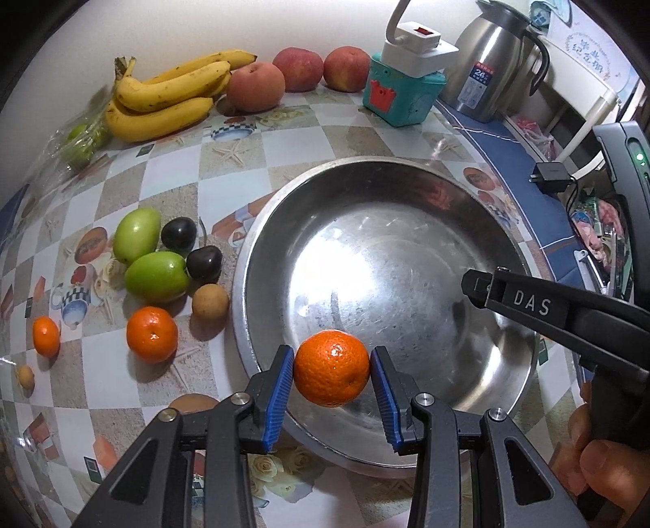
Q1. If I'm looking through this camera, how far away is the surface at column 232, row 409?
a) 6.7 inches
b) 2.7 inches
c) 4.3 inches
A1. b

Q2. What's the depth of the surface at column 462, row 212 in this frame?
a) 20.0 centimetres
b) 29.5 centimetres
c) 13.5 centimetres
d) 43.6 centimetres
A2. a

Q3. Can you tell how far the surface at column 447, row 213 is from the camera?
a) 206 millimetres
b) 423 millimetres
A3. a

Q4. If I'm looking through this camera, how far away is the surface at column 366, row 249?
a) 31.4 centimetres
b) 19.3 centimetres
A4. b

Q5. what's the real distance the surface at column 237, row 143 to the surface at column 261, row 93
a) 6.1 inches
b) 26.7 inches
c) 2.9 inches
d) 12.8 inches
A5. c

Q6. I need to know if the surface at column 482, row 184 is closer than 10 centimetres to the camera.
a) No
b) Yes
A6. a

